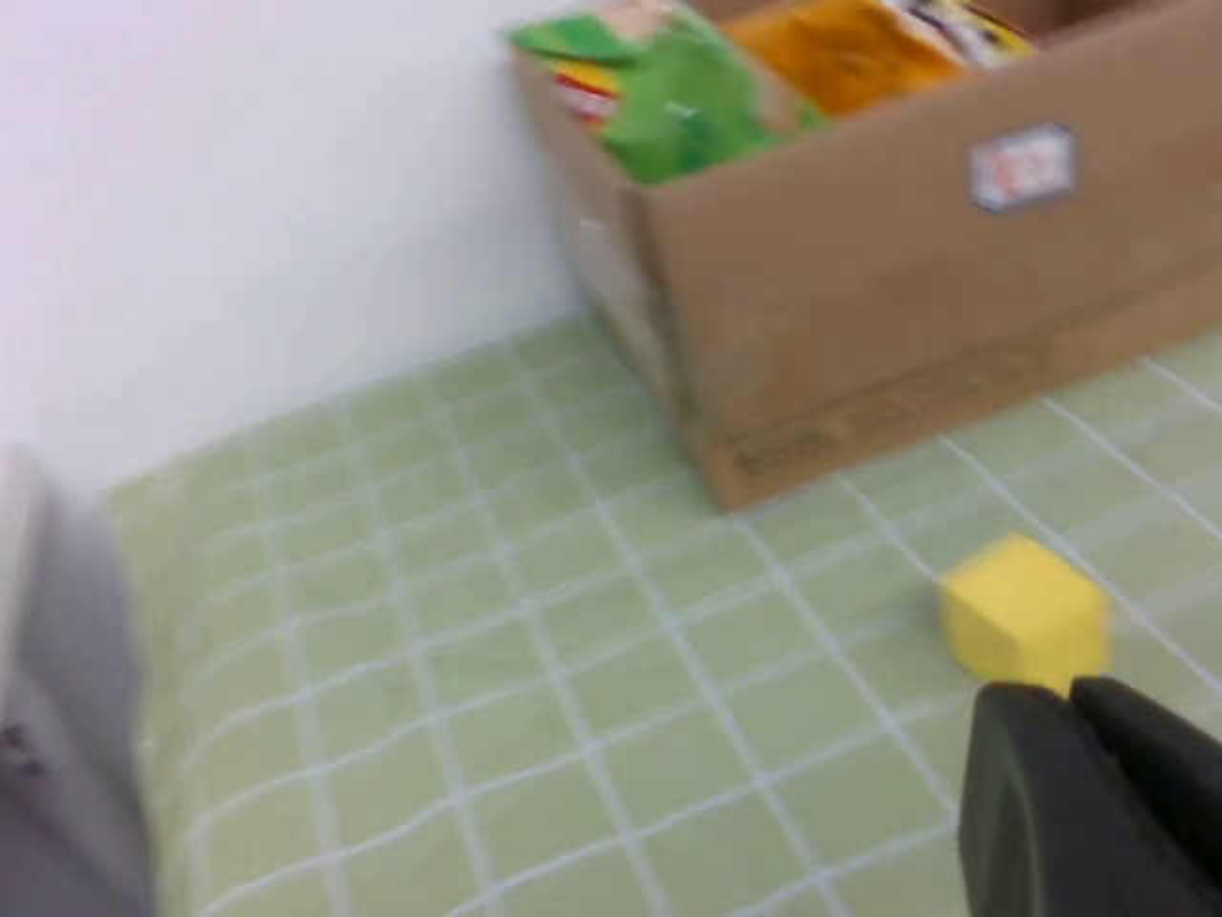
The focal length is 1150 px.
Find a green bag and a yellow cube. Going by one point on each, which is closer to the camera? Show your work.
Green bag: pixel (669, 86), depth: about 45.2 cm
Yellow cube: pixel (1026, 608), depth: about 37.3 cm
Compare the depths: 37.3 < 45.2
Answer: yellow cube
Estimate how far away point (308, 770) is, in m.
0.431
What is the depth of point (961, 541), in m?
0.452
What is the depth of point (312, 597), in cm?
50.9
